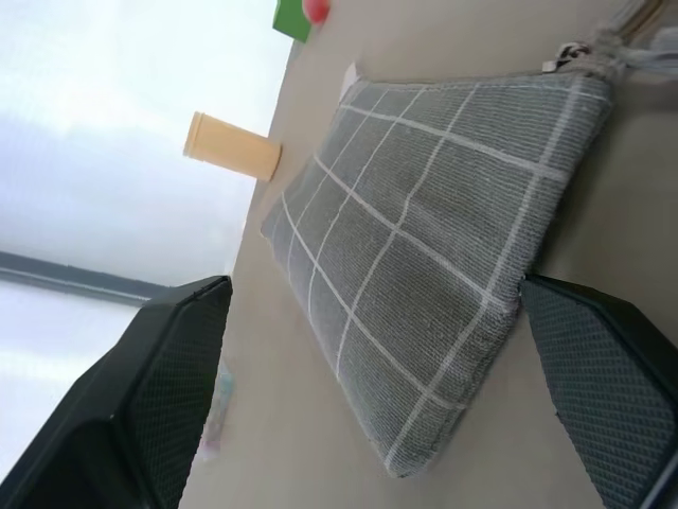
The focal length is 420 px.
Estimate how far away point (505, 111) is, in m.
0.119
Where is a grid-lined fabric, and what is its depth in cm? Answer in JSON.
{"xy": [618, 419], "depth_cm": 6.5}
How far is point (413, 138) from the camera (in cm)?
15.3
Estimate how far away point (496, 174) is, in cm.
11.5
